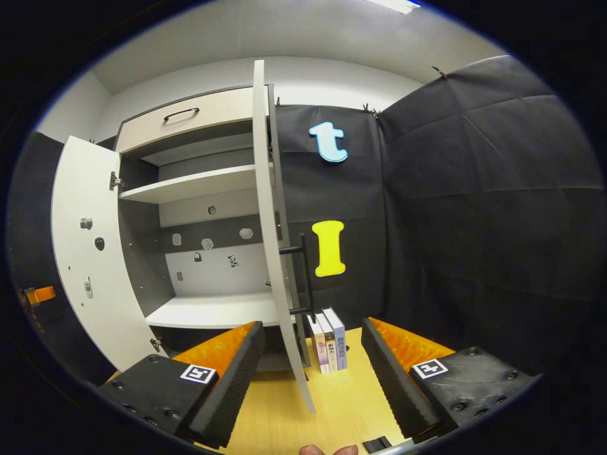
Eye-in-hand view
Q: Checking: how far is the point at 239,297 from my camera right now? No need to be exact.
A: Looks like 24 cm.
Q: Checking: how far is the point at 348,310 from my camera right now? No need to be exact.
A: Looks like 36 cm.
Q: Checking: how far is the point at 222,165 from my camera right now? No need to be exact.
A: Looks like 26 cm.
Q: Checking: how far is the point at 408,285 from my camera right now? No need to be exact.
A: Looks like 32 cm.
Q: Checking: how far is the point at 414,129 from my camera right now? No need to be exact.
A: Looks like 28 cm.
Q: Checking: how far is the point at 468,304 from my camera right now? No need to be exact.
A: Looks like 19 cm.
